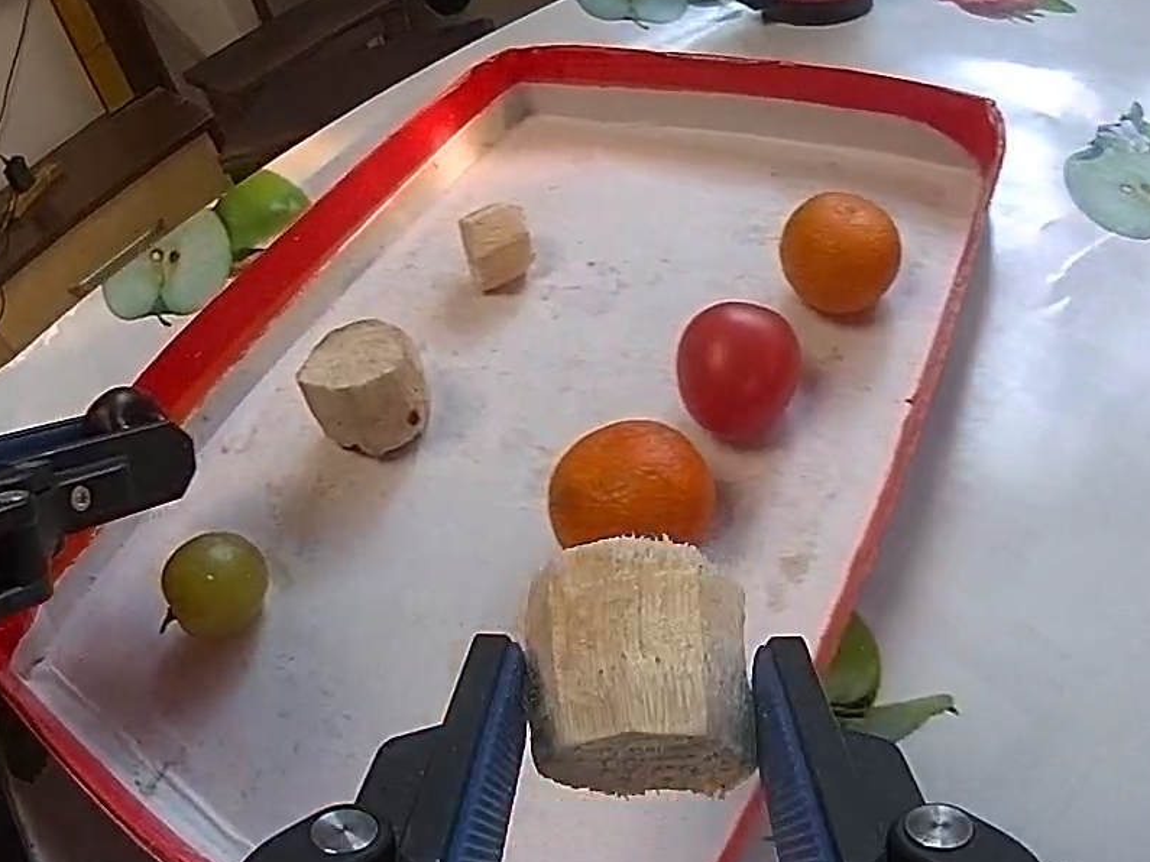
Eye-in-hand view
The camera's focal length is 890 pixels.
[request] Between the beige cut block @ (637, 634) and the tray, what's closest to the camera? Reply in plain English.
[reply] The beige cut block @ (637, 634) and the tray differ in depth, and the closer of them is the beige cut block.
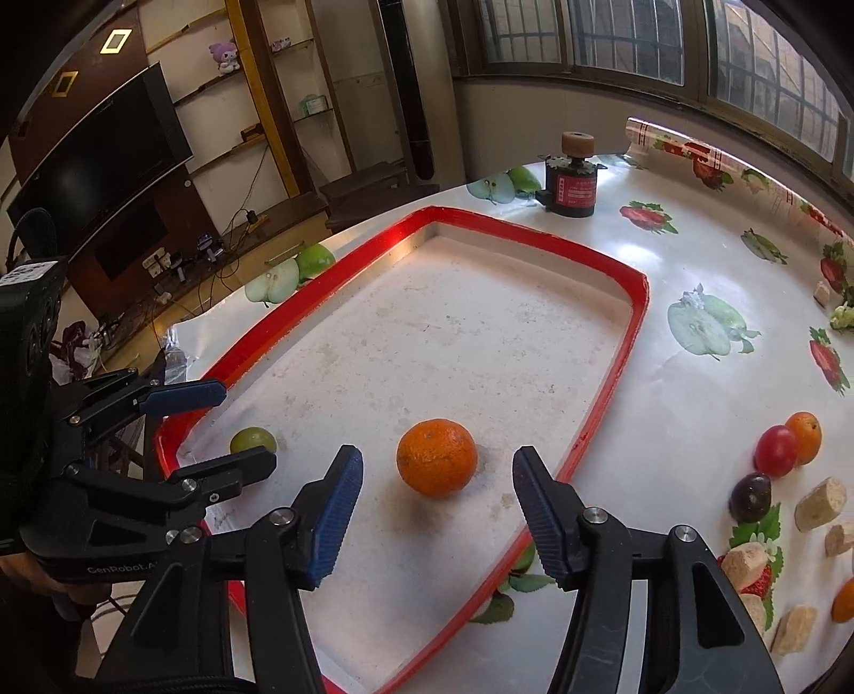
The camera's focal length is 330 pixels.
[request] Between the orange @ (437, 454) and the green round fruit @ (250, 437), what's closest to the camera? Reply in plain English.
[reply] The orange @ (437, 454) and the green round fruit @ (250, 437) differ in depth, and the closer of them is the orange.
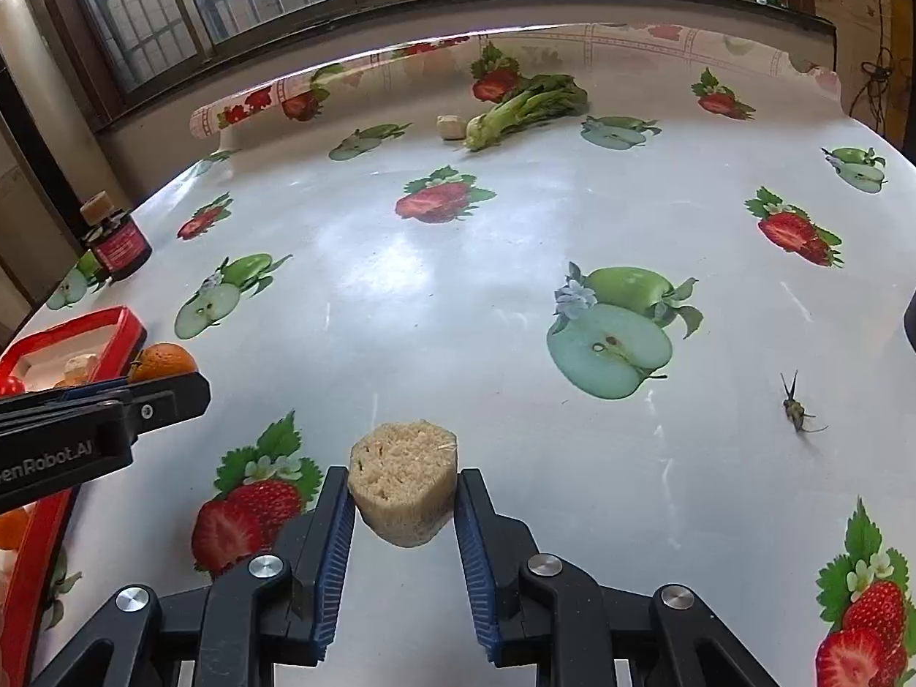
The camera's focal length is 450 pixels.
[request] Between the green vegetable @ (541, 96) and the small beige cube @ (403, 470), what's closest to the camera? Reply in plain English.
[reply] The green vegetable @ (541, 96) and the small beige cube @ (403, 470) differ in depth, and the closer of them is the small beige cube.
